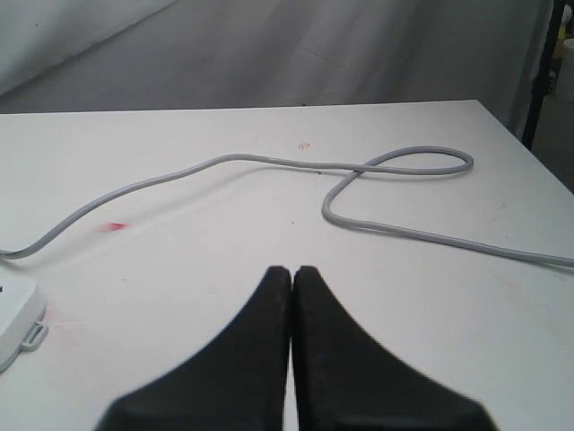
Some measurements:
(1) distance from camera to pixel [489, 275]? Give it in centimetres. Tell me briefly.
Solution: Somewhere near 36.1cm.
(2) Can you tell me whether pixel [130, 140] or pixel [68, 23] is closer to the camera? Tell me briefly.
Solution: Pixel [130, 140], it seems.
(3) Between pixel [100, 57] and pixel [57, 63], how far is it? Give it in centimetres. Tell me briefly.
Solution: Approximately 8.0cm.
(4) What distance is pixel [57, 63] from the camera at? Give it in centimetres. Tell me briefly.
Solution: It's roughly 85.1cm from the lens.
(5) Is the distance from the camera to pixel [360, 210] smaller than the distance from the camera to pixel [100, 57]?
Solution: Yes
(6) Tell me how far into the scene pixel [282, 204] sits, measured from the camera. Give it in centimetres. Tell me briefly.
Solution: Its depth is about 45.0cm.
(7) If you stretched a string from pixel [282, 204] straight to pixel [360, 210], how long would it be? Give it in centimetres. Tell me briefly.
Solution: Estimated: 7.8cm.
